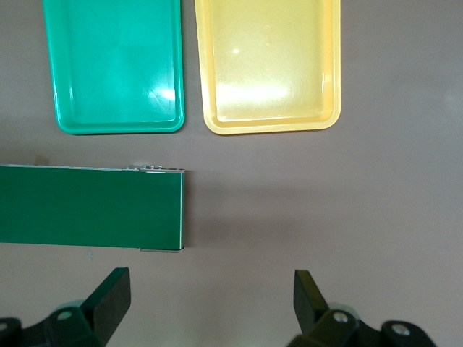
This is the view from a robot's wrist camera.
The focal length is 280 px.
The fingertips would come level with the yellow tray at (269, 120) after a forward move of 41.5 cm.
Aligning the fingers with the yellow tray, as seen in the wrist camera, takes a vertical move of 12.2 cm up.
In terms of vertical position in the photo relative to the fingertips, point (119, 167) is further up.
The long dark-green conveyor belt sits 52.2 cm from the camera.
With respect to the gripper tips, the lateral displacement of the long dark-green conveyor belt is 26.0 cm to the left.
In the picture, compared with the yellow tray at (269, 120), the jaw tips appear lower.
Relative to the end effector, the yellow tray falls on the right.
